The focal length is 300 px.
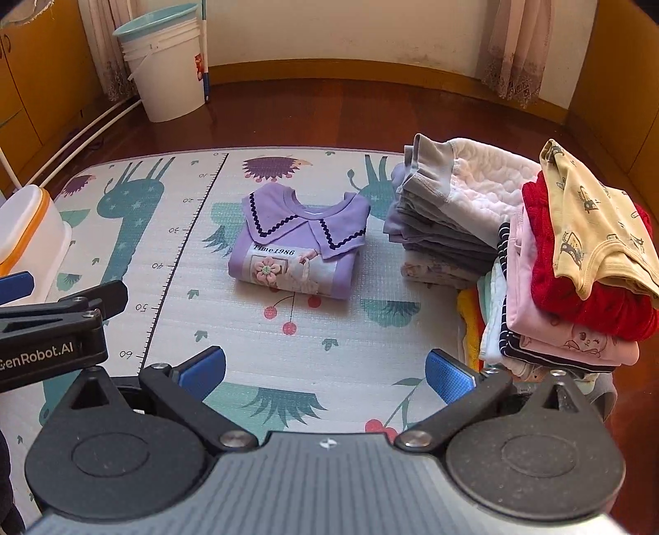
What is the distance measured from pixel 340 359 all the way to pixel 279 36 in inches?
52.13

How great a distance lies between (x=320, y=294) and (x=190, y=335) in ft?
0.799

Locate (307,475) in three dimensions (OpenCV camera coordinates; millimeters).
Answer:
(-3, 33, 44)

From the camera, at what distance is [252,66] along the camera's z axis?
115.0 cm

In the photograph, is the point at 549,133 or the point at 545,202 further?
the point at 549,133

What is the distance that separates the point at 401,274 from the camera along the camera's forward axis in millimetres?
553

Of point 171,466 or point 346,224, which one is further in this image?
point 346,224

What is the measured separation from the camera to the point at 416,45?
100.1 centimetres

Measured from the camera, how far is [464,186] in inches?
15.72

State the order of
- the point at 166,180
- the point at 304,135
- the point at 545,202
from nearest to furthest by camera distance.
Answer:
the point at 545,202 → the point at 166,180 → the point at 304,135

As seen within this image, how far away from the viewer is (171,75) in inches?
34.78

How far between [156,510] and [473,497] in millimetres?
50

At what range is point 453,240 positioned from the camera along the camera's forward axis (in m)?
0.451

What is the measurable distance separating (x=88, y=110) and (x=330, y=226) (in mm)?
1628

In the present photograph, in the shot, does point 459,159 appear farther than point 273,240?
No

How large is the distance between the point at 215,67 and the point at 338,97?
2.158ft

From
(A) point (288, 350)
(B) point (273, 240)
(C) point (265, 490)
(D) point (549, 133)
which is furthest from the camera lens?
(D) point (549, 133)

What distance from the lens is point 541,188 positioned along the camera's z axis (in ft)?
0.865

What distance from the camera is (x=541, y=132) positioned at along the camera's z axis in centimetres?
101.7

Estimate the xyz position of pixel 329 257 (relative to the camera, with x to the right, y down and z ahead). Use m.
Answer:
(0.007, -0.034, 0.525)

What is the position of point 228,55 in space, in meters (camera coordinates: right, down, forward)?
(-0.449, -1.032, 1.099)

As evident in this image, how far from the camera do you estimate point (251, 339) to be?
0.500 m

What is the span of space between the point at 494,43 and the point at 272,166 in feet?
3.506
